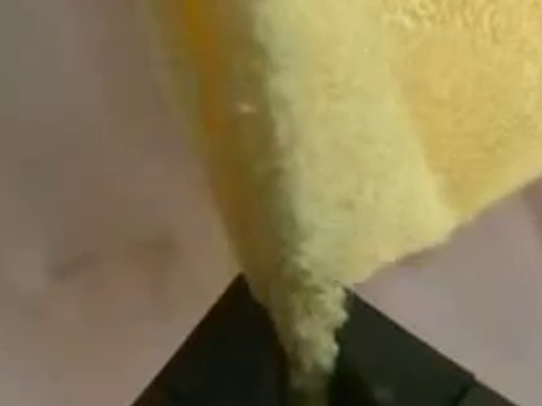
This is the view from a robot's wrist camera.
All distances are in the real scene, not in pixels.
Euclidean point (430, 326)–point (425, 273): 1.4 cm
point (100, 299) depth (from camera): 21.3 cm
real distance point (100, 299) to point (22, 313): 2.0 cm
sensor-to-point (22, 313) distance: 21.0 cm
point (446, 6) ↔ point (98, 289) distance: 11.3 cm
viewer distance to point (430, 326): 22.9 cm
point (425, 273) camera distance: 22.8 cm
